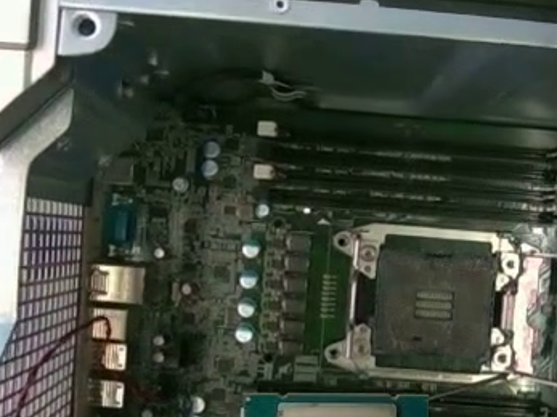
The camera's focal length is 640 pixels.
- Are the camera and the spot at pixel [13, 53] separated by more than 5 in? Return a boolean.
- true
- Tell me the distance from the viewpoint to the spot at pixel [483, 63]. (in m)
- Along the camera's viewing axis, the spot at pixel [483, 63] is 0.212 m out.
